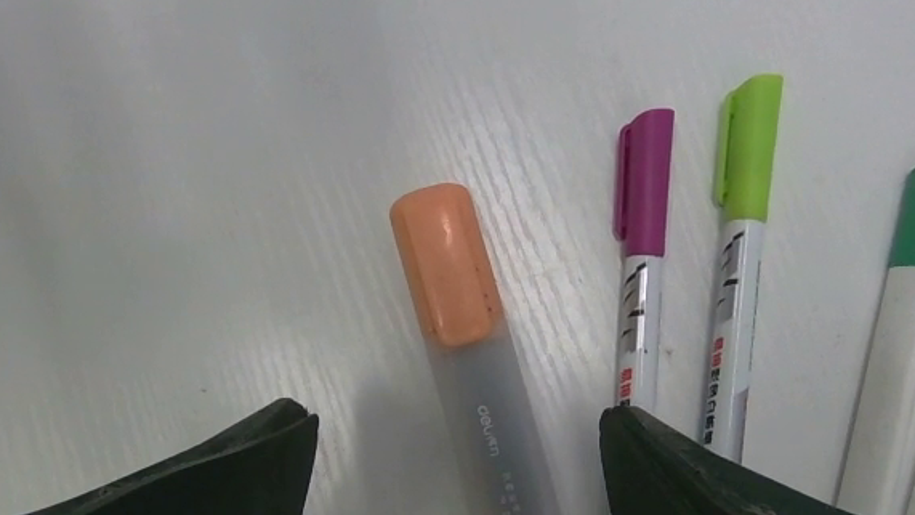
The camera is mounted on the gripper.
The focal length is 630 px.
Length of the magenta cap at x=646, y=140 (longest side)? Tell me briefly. Judging from the image, the magenta cap at x=646, y=140 is about 4.0 centimeters long.
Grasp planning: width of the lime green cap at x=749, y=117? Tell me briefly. In reality, the lime green cap at x=749, y=117 is 1.5 centimeters wide.
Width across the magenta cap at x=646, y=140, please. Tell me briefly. Side to side, the width of the magenta cap at x=646, y=140 is about 1.4 centimeters.
